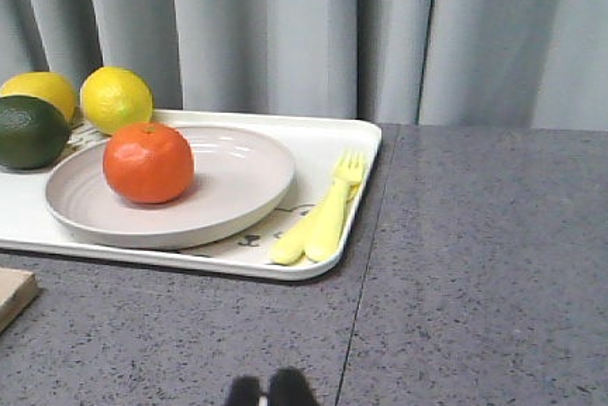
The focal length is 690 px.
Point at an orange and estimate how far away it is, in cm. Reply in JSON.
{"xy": [147, 161], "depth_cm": 52.1}
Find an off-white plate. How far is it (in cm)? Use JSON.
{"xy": [244, 168], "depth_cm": 61.0}
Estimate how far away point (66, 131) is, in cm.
63.1
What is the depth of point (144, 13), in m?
0.743
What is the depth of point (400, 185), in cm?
57.1
